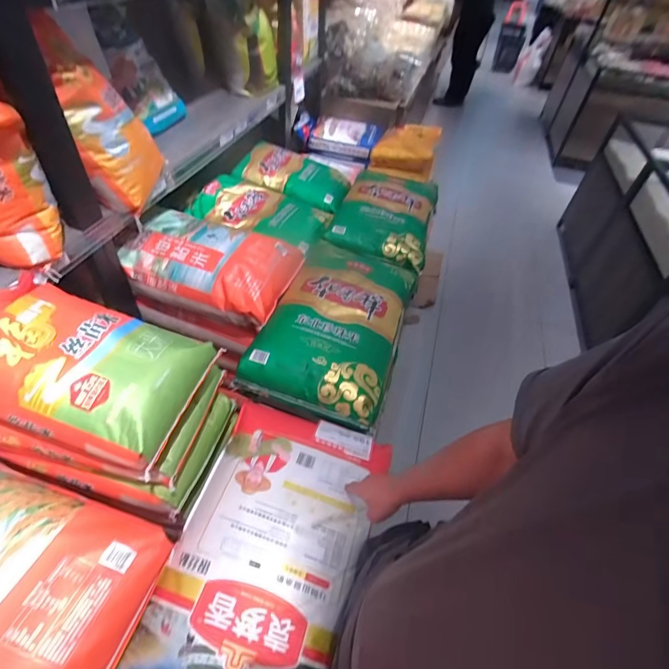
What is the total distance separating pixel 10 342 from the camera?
2.294 feet

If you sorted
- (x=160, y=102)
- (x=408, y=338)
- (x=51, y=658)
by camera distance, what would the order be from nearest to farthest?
(x=51, y=658) → (x=160, y=102) → (x=408, y=338)

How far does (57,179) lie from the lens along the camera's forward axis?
86.5 cm

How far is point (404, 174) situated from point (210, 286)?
46.07 inches

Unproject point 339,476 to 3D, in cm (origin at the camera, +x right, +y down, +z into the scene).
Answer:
(1.0, 30.2, 82.8)

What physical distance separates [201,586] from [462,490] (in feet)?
1.55

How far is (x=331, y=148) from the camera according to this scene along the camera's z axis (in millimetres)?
2222

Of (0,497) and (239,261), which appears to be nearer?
(0,497)

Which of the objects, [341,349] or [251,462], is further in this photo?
[341,349]

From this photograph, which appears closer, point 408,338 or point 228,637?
point 228,637

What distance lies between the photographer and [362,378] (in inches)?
38.46

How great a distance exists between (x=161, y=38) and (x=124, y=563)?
1.53 m

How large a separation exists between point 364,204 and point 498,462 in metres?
1.18

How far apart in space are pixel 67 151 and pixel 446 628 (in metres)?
1.07

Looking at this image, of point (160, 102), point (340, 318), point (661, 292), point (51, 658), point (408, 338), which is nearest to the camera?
point (51, 658)

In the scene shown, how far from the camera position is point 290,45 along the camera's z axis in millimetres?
1789

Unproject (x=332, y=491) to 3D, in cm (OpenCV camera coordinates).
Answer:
(-0.4, 32.2, 80.3)

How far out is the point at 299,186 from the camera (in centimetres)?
159.4

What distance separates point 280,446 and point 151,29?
55.04 inches

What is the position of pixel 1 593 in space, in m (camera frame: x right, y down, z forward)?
(-0.495, 0.385, 0.580)

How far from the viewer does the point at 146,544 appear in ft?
2.28

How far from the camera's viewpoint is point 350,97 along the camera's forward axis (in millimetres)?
2402

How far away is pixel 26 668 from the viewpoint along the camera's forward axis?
54.8cm
